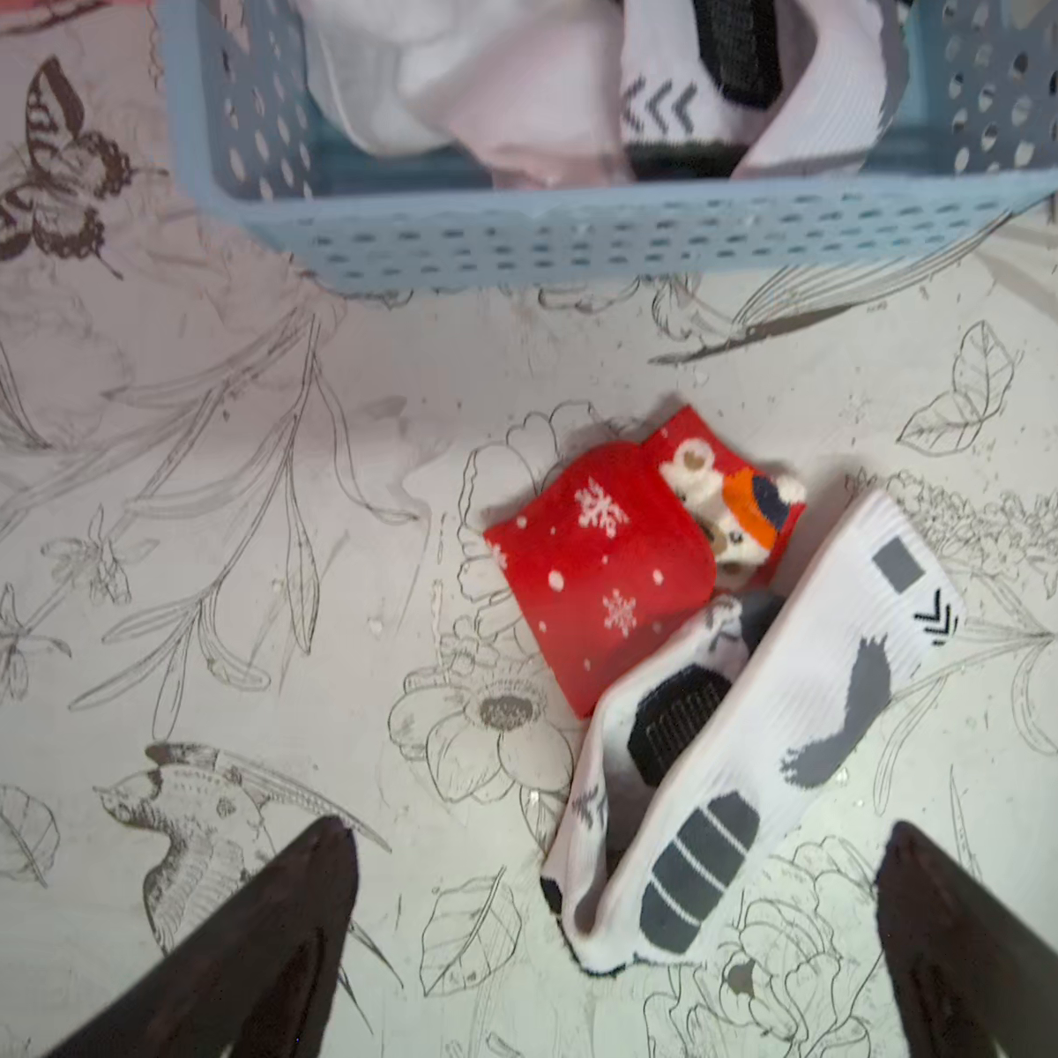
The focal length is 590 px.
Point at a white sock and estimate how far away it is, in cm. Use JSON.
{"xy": [872, 611], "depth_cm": 25.5}
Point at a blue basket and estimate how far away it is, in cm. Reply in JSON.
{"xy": [1008, 130], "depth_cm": 22.4}
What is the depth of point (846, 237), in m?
0.23
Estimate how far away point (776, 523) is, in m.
0.26
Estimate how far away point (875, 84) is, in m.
0.21
